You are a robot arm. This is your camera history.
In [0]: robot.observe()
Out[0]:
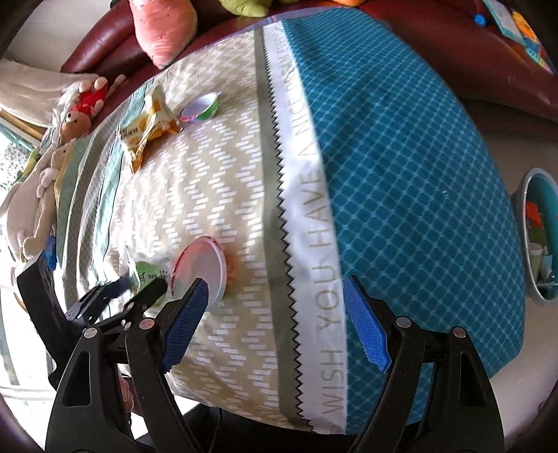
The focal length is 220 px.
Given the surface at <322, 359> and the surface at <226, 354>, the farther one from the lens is the surface at <226, 354>.
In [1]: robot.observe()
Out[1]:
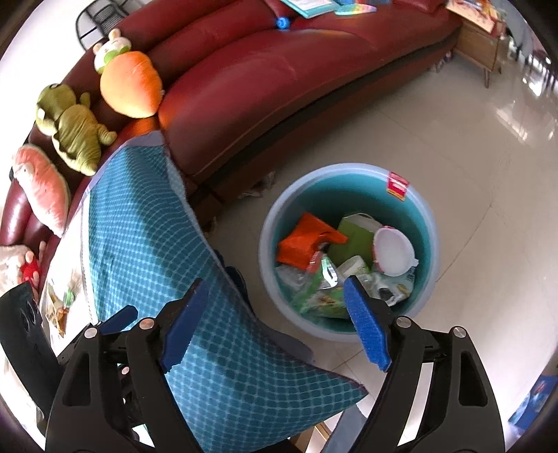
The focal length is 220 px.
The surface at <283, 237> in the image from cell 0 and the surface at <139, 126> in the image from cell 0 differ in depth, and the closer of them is the surface at <283, 237> in the image from cell 0.
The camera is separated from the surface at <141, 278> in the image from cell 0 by 7.2 inches.
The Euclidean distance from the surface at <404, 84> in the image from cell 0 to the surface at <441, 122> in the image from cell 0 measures 2.7 inches.
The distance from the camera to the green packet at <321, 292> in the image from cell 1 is 9.5 inches.
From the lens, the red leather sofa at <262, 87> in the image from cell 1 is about 18.5 inches away.
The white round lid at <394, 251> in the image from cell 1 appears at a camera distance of 10.0 inches.
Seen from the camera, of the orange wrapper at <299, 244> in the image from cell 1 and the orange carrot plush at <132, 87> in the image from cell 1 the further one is the orange carrot plush.
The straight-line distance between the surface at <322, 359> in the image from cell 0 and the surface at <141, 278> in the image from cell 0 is 7.4 inches.
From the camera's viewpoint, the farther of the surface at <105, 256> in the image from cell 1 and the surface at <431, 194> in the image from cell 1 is the surface at <431, 194> in the image from cell 1.
